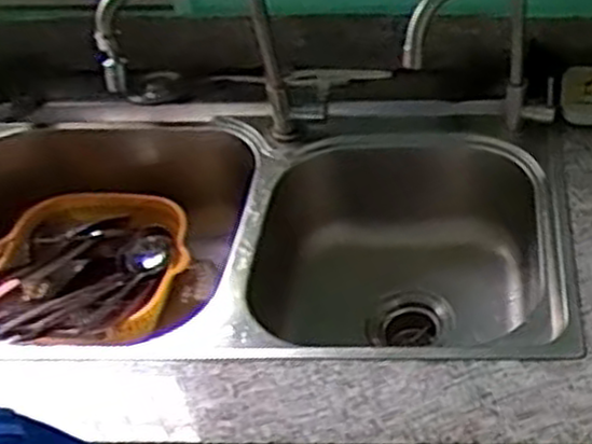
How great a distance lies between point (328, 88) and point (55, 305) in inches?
16.91

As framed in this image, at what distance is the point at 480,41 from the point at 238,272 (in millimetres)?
442

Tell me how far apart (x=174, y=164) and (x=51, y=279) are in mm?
219

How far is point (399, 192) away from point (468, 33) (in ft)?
0.744

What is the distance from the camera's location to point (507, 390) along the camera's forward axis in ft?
2.490

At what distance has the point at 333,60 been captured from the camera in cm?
115.1

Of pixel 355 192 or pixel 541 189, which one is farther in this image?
pixel 355 192

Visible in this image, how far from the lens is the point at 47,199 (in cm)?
120.4

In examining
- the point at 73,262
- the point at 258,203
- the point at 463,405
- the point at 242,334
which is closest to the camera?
the point at 463,405

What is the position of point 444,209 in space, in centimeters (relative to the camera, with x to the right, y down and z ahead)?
(19.5, -1.6, 109.6)

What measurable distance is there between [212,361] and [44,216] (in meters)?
0.467

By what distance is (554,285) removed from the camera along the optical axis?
846mm

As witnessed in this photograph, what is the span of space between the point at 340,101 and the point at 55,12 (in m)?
0.401

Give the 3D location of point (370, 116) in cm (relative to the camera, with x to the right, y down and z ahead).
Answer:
(9.7, -13.7, 109.4)

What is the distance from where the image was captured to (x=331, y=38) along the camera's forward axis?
1122mm

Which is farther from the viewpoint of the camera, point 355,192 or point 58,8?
point 58,8

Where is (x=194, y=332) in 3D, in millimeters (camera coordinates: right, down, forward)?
(-100, 113, 908)

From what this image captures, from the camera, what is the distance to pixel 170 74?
1201 mm

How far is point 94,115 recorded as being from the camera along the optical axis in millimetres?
1210

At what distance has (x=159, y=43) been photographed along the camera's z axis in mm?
1171

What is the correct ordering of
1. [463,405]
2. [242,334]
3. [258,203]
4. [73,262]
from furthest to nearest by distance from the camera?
[73,262] > [258,203] > [242,334] > [463,405]

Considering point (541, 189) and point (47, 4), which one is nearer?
point (541, 189)

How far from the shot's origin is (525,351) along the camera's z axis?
30.92 inches
